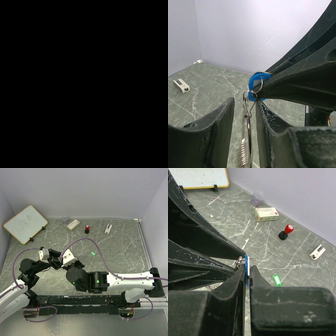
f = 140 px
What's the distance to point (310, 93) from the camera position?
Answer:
Roughly 13.2 cm from the viewpoint.
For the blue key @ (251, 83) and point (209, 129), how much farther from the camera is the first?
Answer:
My estimate is 6.4 cm.
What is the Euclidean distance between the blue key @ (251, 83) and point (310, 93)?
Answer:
I'd say 5.8 cm.
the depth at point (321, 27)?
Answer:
It's about 10.2 cm away.
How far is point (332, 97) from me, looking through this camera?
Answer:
Around 12.6 cm.
